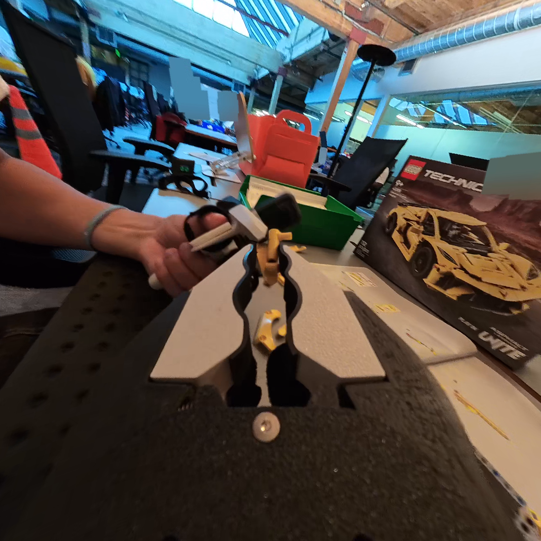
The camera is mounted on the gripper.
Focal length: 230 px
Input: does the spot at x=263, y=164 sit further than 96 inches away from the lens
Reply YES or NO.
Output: NO
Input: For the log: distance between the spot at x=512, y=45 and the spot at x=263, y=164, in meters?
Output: Just about 4.629 meters.
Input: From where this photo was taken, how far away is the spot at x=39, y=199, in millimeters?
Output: Roughly 281 millimeters from the viewpoint.
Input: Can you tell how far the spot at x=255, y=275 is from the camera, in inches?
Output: Around 7.3 inches.
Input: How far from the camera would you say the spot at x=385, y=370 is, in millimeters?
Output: Its depth is about 65 millimeters.
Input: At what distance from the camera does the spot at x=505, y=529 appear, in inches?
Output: Roughly 1.6 inches from the viewpoint.
